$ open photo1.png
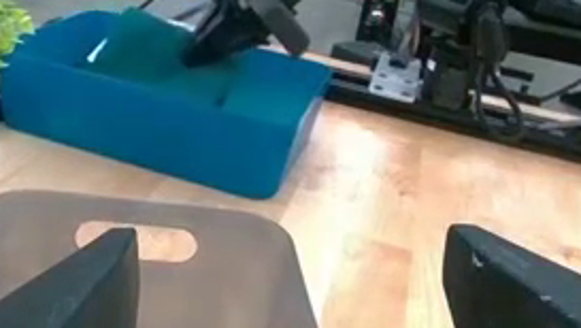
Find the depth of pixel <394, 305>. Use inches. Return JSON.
{"answer_in": 17.2}
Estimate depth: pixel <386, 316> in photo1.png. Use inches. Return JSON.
{"answer_in": 16.8}
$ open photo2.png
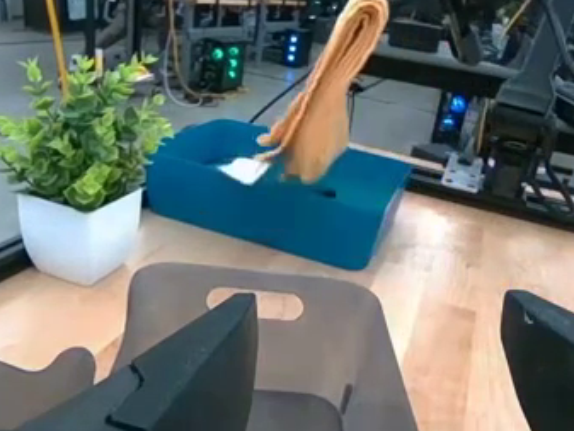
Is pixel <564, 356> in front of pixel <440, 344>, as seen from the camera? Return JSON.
{"answer": true}
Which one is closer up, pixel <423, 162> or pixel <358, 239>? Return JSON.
{"answer": "pixel <358, 239>"}
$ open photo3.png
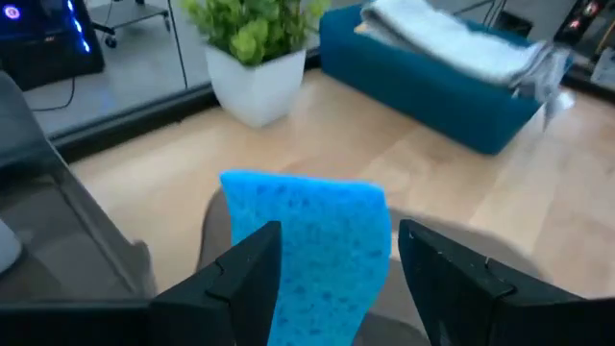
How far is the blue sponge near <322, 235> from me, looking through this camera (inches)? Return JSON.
{"answer_in": 4.8}
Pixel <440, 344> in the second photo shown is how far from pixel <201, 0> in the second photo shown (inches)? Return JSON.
{"answer_in": 165.0}
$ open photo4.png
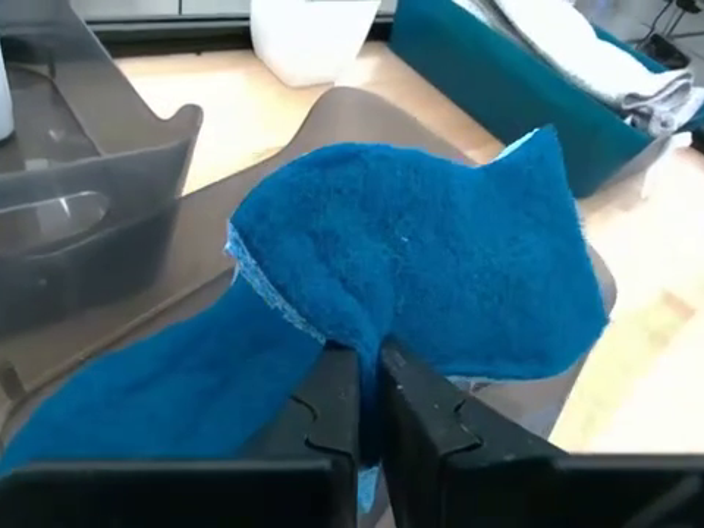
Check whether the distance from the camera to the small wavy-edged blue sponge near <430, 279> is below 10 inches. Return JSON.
{"answer": true}
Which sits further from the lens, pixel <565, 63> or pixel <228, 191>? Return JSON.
{"answer": "pixel <565, 63>"}
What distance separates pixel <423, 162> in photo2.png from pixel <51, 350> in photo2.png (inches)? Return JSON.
{"answer_in": 24.1}
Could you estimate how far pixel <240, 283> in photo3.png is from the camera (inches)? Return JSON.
{"answer_in": 2.5}
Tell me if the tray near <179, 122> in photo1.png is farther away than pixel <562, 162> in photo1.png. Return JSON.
{"answer": false}
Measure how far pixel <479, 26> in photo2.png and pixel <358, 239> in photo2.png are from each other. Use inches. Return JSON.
{"answer_in": 8.8}
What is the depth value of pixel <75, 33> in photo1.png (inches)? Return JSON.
{"answer_in": 25.5}
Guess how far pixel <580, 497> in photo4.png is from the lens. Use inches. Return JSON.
{"answer_in": 1.4}
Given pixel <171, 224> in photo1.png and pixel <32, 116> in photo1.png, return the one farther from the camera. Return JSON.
{"answer": "pixel <32, 116> in photo1.png"}
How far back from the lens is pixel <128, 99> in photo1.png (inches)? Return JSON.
{"answer_in": 19.9}
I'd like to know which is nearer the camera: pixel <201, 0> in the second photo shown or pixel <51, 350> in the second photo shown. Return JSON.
{"answer": "pixel <51, 350> in the second photo shown"}
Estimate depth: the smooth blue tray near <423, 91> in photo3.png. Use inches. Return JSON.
{"answer_in": 12.6}
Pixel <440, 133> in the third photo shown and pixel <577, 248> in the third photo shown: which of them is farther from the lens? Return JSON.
{"answer": "pixel <440, 133> in the third photo shown"}
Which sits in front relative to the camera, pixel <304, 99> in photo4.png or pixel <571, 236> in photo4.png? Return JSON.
{"answer": "pixel <571, 236> in photo4.png"}
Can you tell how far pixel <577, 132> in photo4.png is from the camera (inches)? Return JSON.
{"answer_in": 14.2}
